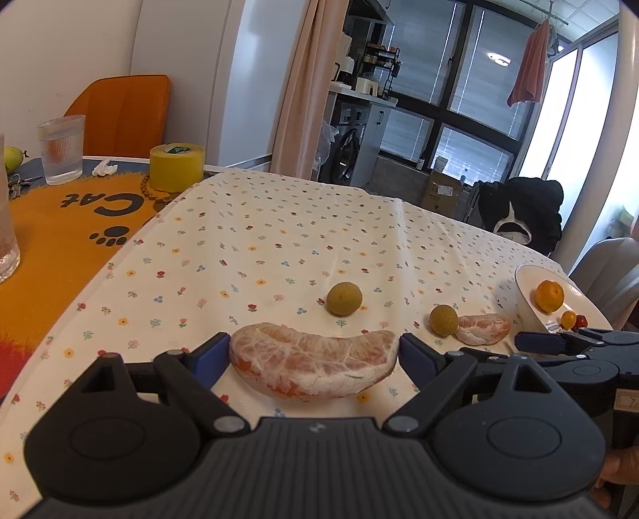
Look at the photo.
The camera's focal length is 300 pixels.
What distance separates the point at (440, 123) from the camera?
233.5 centimeters
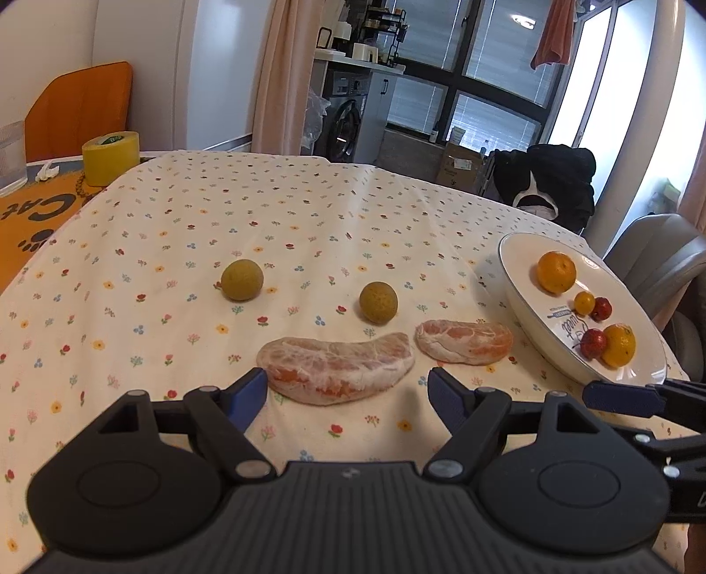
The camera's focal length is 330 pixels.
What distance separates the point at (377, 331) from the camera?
21.0 centimeters
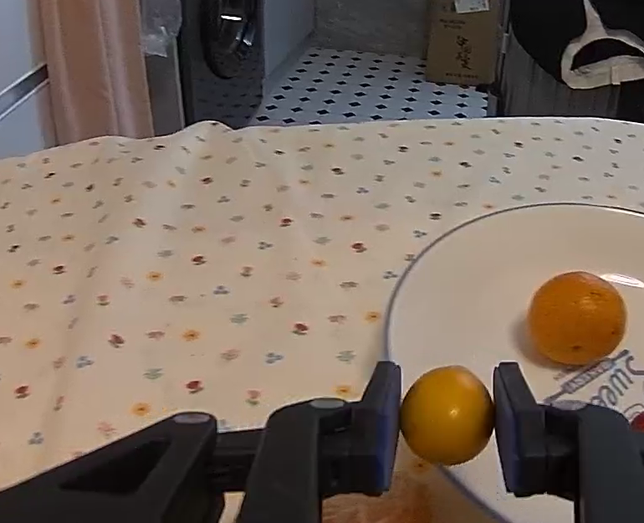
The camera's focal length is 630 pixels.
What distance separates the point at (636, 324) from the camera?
27.3 centimeters
